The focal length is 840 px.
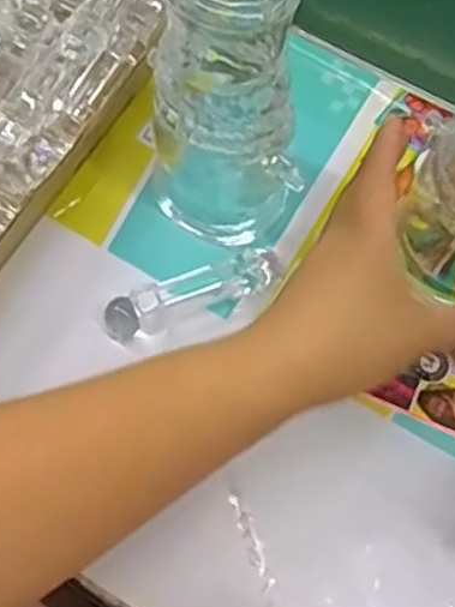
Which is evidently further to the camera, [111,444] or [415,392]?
[415,392]

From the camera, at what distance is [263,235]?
1.548 feet

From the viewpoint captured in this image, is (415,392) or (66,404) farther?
(415,392)

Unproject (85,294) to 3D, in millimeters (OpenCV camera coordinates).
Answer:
(-77, -5, 459)

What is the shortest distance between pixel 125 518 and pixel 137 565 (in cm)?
6.9

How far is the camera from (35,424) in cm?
32.6

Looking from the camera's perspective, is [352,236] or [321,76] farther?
[321,76]

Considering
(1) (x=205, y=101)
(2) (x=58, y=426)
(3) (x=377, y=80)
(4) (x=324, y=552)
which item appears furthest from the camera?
(3) (x=377, y=80)

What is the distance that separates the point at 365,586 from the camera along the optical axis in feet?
1.345

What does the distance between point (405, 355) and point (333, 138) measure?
0.562ft

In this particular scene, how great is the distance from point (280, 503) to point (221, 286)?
113 millimetres

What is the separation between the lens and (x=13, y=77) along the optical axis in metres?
0.434

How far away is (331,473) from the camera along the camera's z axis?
427 millimetres

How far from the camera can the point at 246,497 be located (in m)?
0.420

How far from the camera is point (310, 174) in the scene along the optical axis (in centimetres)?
48.7

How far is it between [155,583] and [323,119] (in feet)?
0.896

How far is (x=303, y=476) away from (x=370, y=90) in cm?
23.1

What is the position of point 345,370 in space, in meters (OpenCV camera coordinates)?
(0.050, 0.028, 0.360)

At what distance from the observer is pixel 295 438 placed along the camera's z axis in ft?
1.413

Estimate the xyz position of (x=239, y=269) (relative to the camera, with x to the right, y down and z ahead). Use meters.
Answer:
(0.006, -0.018, 0.441)

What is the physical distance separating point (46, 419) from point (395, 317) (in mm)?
151

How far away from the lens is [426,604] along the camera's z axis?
407 millimetres

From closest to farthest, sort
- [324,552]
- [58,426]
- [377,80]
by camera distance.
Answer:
[58,426]
[324,552]
[377,80]
